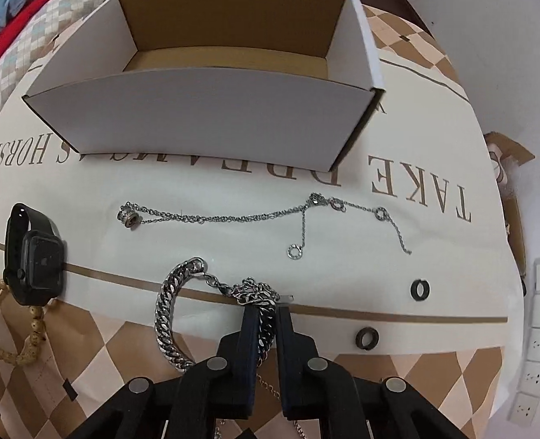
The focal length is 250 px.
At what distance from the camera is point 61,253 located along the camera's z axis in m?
0.119

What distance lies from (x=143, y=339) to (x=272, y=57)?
0.704 ft

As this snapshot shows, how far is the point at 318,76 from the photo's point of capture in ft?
0.558

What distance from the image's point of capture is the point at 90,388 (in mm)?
99

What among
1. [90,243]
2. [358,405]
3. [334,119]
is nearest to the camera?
[358,405]

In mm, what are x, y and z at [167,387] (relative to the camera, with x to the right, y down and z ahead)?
(-31, 50, 59)

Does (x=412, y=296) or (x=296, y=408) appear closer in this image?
(x=296, y=408)

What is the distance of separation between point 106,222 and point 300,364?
0.430ft

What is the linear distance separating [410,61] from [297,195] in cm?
20.9

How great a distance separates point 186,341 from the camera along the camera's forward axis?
4.54 inches

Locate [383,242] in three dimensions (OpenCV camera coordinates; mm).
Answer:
(67, 12, 138)

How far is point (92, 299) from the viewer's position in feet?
0.380

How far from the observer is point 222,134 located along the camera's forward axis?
0.399 feet

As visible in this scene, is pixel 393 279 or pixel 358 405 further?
pixel 393 279

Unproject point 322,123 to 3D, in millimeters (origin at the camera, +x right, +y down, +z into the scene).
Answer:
(23, -42, 104)

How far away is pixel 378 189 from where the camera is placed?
0.481 ft

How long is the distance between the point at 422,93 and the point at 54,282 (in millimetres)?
318

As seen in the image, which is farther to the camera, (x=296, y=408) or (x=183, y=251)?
(x=183, y=251)

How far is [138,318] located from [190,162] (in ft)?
0.307

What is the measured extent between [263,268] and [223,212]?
3.7 cm

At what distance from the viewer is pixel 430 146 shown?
0.163 metres

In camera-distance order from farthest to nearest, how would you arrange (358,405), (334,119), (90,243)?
(90,243)
(334,119)
(358,405)

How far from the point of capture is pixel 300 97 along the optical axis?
0.294 feet
